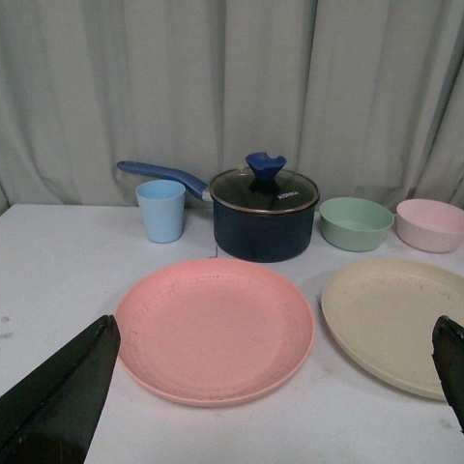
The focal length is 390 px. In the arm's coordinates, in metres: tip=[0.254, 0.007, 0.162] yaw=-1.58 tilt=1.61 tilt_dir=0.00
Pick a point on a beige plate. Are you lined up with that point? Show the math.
Beige plate: pixel (421, 320)
Spot straight below the gripper: below the image
Offset right in the image ≈ 0.231 m
Offset up in the image ≈ 0.289 m
Image right, in the arm's axes = (cos(yaw), sin(yaw)) = (cos(-1.58), sin(-1.58)) = (-0.009, -1.000)
Image up, in the arm's axes = (-sin(yaw), cos(yaw)) = (1.000, -0.009)
Move = offset right * image right + offset up * image up = 0.231 * (-0.009, -1.000) + 0.289 * (1.000, -0.009) = (0.287, -0.234) m
Target = tip + move = (0.254, 0.007) + (0.287, -0.234) = (0.541, -0.227) m
Length of the move = sqrt(0.287^2 + (-0.234)^2) = 0.370 m
Lined up (within 0.02 m)? 0.370 >= 0.02, so no
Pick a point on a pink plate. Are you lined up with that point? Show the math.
Pink plate: pixel (215, 328)
Spot straight below the gripper: below the image
Offset right in the image ≈ -0.022 m
Offset up in the image ≈ 0.274 m
Image right, in the arm's axes = (cos(yaw), sin(yaw)) = (cos(-1.58), sin(-1.58)) = (-0.009, -1.000)
Image up, in the arm's axes = (-sin(yaw), cos(yaw)) = (1.000, -0.009)
Move = offset right * image right + offset up * image up = -0.022 * (-0.009, -1.000) + 0.274 * (1.000, -0.009) = (0.274, 0.020) m
Target = tip + move = (0.254, 0.007) + (0.274, 0.020) = (0.528, 0.027) m
Length of the move = sqrt(0.274^2 + 0.020^2) = 0.275 m
Lined up (within 0.02 m)? 0.275 >= 0.02, so no
